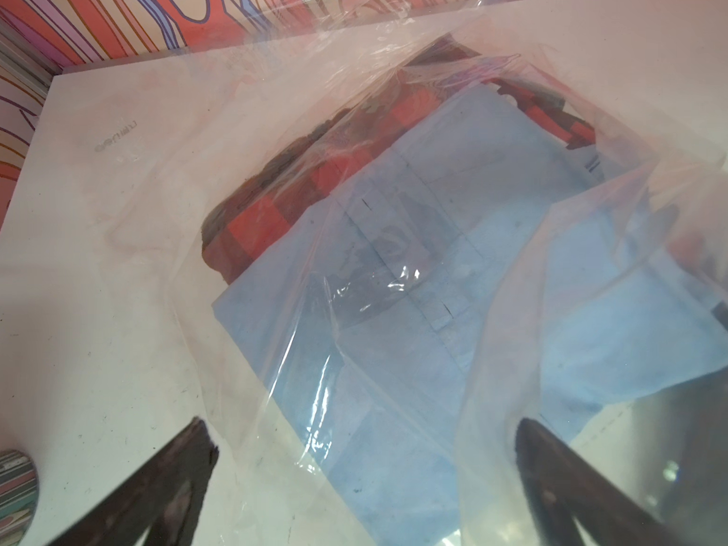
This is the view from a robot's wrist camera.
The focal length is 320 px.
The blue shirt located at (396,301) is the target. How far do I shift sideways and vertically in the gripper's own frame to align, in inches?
Aligning the claw with the blue shirt located at (396,301) in gripper coordinates takes 1.0 in right and 1.3 in down.
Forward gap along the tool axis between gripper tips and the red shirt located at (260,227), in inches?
It's 6.5 in.
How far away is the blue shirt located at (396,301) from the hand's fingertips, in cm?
About 12.5 cm from the blue shirt located at (396,301).
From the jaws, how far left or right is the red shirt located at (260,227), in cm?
Approximately 7.7 cm left.
